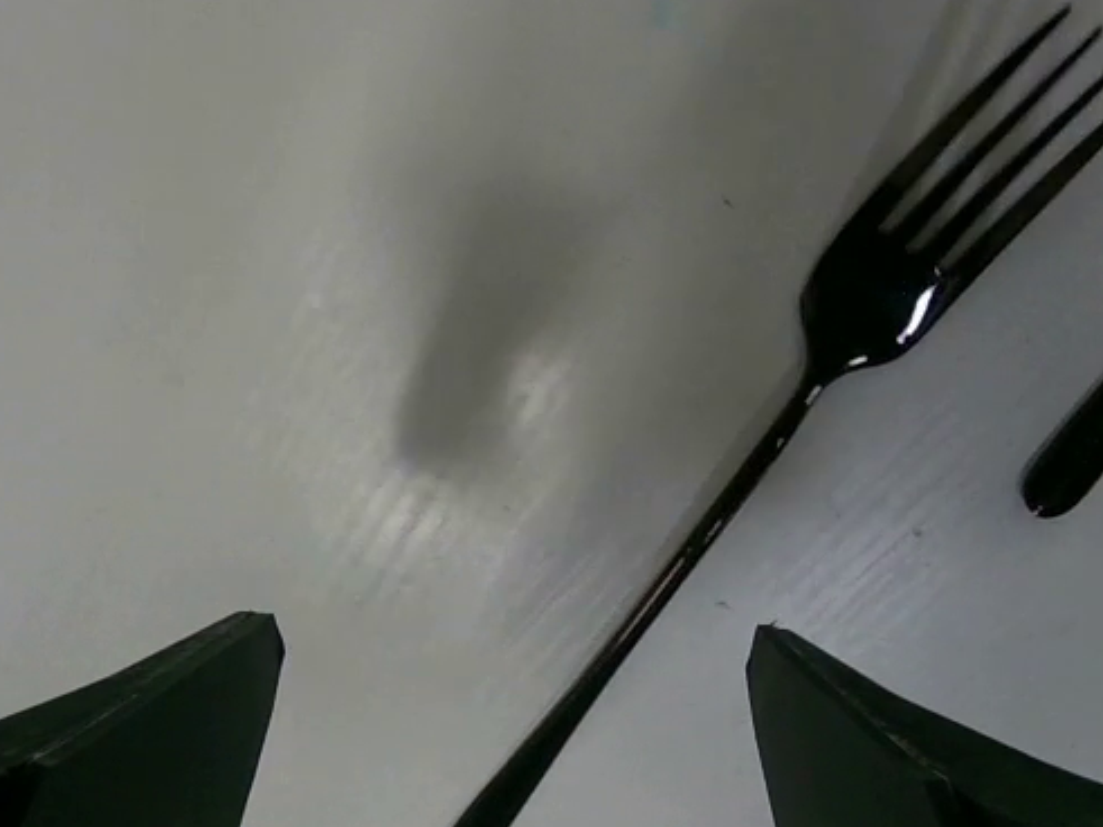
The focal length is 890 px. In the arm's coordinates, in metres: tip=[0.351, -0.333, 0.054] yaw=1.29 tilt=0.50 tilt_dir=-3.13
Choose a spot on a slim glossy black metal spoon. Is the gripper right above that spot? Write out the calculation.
Slim glossy black metal spoon: at (1090, 441)
Going straight down, the gripper lands at: (545, 547)
Offset right in the image ≈ 0.100 m
Offset up in the image ≈ 0.030 m
Image right, in the arm's axes = (cos(yaw), sin(yaw)) = (cos(1.29), sin(1.29)) = (0.277, 0.961)
Image up, in the arm's axes = (-sin(yaw), cos(yaw)) = (-0.961, 0.277)
Move = offset right × image right + offset up × image up = 0.100 × (0.277, 0.961) + 0.030 × (-0.961, 0.277) = (-0.001, 0.104) m
New position = tip + move = (0.351, -0.333) + (-0.001, 0.104) = (0.350, -0.229) m
Length of the move = √((-0.001)² + 0.104²) = 0.104 m
Lined up (within 0.02 m)? 0.104 ≥ 0.02, so no
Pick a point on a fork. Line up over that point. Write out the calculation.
Fork: at (890, 273)
Going straight down, the gripper lands at: (545, 547)
Offset right in the image ≈ 0.060 m
Offset up in the image ≈ 0.058 m
Image right, in the arm's axes = (cos(yaw), sin(yaw)) = (cos(1.29), sin(1.29)) = (0.277, 0.961)
Image up, in the arm's axes = (-sin(yaw), cos(yaw)) = (-0.961, 0.277)
Move = offset right × image right + offset up × image up = 0.060 × (0.277, 0.961) + 0.058 × (-0.961, 0.277) = (-0.039, 0.074) m
New position = tip + move = (0.351, -0.333) + (-0.039, 0.074) = (0.312, -0.259) m
Length of the move = √((-0.039)² + 0.074²) = 0.084 m
Already lined up (within 0.02 m)? 0.084 ≥ 0.02, so no
